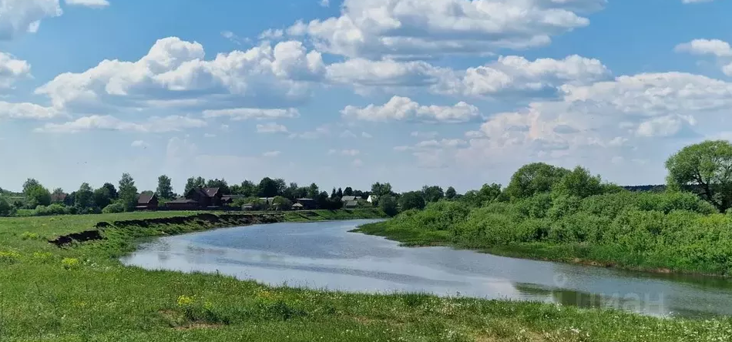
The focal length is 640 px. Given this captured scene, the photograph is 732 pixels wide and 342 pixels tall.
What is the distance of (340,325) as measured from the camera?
1745cm

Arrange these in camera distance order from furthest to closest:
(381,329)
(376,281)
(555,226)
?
(555,226) > (376,281) > (381,329)

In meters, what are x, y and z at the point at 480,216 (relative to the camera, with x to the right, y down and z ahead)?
(13.92, 5.59, 78.36)

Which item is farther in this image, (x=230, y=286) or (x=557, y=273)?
(x=557, y=273)

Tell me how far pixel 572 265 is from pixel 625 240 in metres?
5.41

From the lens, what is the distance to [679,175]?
7819cm

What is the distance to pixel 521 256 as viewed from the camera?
51027mm

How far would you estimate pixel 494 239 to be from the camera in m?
62.3

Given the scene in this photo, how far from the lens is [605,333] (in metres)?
17.9

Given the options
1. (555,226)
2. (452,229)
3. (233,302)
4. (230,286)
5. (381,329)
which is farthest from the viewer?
(452,229)

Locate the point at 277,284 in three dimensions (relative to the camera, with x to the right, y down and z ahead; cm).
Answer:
(-418, 538, 3040)

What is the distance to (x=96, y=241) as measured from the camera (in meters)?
54.7

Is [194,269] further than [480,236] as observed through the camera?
No

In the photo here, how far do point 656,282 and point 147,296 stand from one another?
2880 cm

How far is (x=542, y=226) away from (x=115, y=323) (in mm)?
48856

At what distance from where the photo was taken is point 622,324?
1994cm

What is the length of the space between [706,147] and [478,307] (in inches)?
2660

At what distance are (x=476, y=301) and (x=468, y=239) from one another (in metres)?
42.4

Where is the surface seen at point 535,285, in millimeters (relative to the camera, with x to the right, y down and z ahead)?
(9134, 6183, 34760)

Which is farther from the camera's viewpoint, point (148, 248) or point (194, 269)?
point (148, 248)

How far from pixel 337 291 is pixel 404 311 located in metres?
6.75

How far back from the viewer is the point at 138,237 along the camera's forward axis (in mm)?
71959

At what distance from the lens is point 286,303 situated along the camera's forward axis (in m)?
19.7
